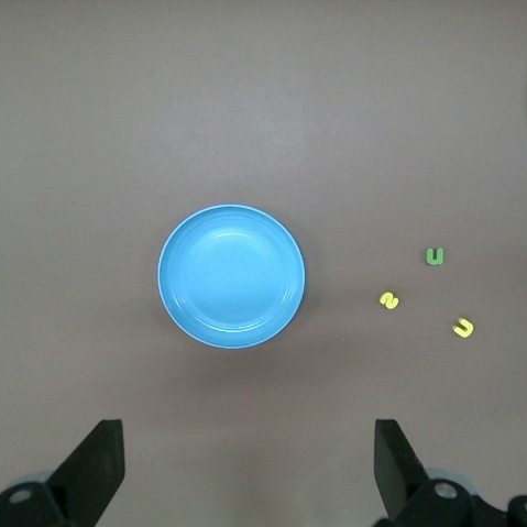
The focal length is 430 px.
> Does reaching the blue plate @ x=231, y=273 mean moving the hand left or right? Answer in JSON.
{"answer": "left"}
> Give me the range from the camera to the blue plate. I need it in inches. Answer in JSON.
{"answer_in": 23.4}
> Looking at the wrist feed, should the fingers be moved up or down to point at the blue plate? Answer in JSON.
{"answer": "up"}
